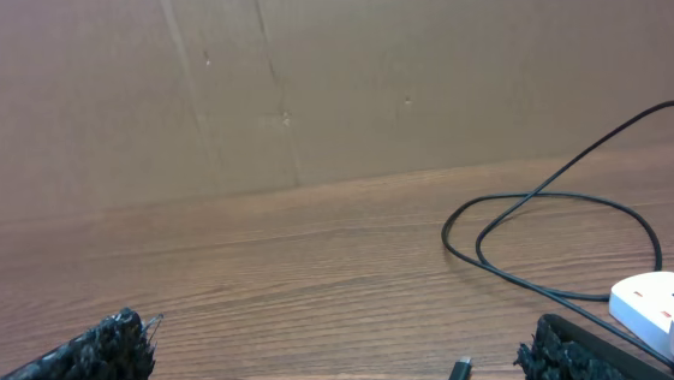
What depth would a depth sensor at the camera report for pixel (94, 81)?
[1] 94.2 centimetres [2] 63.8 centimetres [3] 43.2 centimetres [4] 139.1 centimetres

2

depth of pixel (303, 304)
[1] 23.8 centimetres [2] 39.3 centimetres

2

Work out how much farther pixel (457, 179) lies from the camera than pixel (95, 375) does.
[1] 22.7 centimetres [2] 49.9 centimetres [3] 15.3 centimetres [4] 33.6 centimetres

2

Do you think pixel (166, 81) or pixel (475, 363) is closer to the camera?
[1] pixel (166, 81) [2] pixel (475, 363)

2

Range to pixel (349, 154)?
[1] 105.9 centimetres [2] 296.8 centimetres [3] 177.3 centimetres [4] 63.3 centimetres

4

